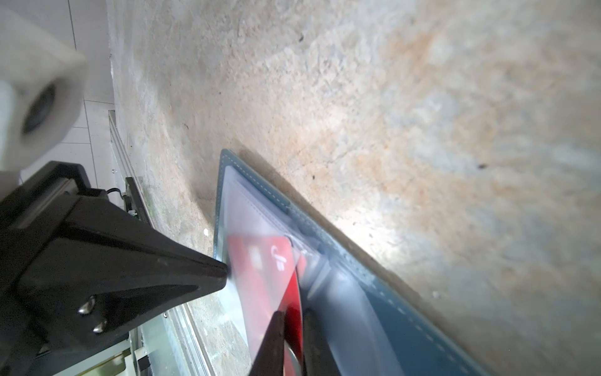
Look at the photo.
Pixel (113, 253) is at a depth of 96 mm.
The segment joining pixel (177, 69) and pixel (260, 93) has a length of 114 mm.
The estimated depth of pixel (341, 142) from the camera is 76 mm.
In this image, the depth of pixel (305, 306) is roughly 91 mm.
Of pixel (126, 19) and pixel (110, 315), nearest the camera position is pixel (110, 315).
Pixel (260, 93) appears at a camera distance of 104 mm.
